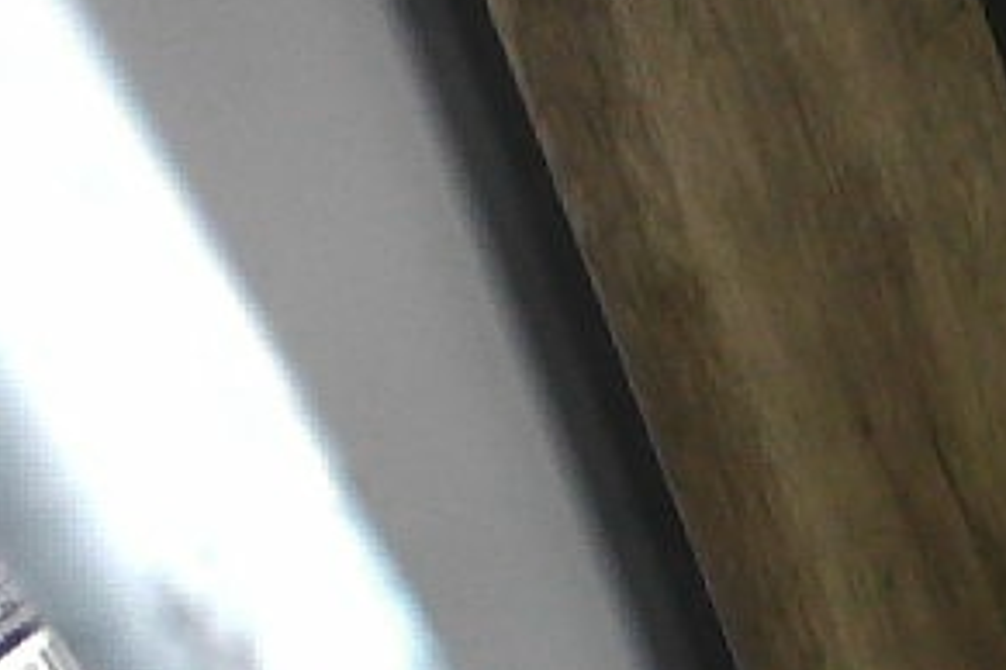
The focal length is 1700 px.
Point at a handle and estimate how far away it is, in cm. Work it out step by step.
Position in the image: (188, 623)
Opposite edges: (73, 651), (347, 489)
Apparent span = sqrt((347 - 73)^2 + (651 - 489)^2) = 318 px
True span: about 1.0 cm
Distance = focal length * true span / apparent span = 1700 * 1.0 / 318 = 5.3 cm
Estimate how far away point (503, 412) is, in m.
1.39
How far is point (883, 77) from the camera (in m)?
1.12
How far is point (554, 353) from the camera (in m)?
1.43
